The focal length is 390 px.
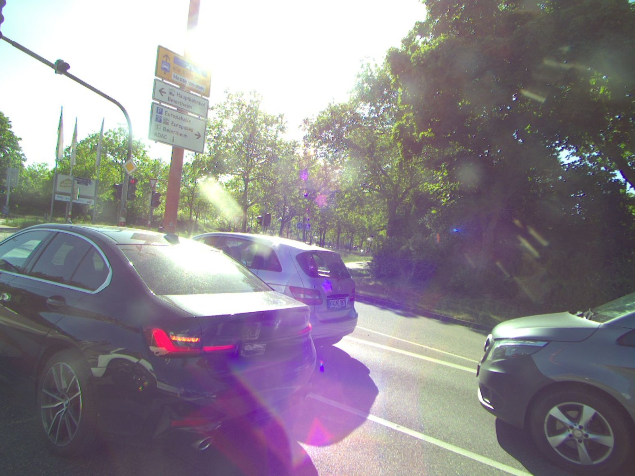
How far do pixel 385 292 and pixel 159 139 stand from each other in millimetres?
9373

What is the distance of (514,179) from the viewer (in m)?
12.0

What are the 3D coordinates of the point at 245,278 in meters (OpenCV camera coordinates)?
(-0.64, 0.35, 3.46)

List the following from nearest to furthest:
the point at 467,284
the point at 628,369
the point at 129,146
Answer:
the point at 628,369
the point at 467,284
the point at 129,146

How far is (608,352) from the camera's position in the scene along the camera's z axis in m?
3.22

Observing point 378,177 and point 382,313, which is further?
point 378,177

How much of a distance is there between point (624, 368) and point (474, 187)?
1217cm

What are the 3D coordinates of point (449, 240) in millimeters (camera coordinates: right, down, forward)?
(5998, 110, 17928)

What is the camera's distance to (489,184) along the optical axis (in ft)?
38.9

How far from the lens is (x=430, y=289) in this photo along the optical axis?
14831mm

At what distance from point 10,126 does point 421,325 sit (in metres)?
69.4

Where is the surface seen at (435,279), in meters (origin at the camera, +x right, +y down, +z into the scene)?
(4.61, 1.59, 15.43)

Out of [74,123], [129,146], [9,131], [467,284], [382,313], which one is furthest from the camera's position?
[9,131]

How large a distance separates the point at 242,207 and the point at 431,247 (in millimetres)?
23177

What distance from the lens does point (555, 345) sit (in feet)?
11.2

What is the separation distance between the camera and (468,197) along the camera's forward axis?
518 inches

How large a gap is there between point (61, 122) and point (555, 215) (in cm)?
3655

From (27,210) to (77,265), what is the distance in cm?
6931

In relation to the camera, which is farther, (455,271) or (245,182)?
(245,182)

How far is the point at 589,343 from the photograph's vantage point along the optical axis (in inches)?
130

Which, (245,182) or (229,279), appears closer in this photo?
(229,279)

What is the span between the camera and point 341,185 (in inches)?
1230

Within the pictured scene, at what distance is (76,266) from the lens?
273cm
